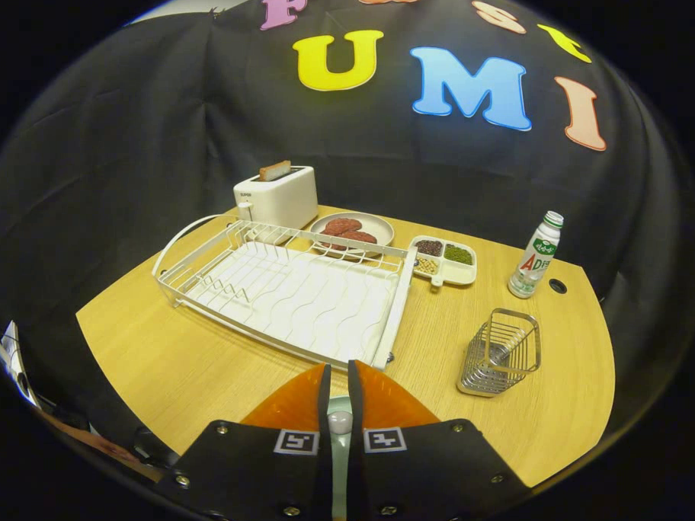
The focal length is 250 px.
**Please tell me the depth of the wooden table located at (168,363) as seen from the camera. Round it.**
Roughly 0.27 metres from the viewpoint.

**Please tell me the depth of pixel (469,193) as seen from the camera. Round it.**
Roughly 0.65 metres from the viewpoint.

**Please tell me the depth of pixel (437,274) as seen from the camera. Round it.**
Roughly 0.46 metres from the viewpoint.

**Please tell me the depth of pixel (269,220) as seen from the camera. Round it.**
Roughly 0.51 metres from the viewpoint.

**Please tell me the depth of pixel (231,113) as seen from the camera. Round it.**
Roughly 0.71 metres from the viewpoint.

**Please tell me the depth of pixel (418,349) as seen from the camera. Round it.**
Roughly 0.32 metres from the viewpoint.

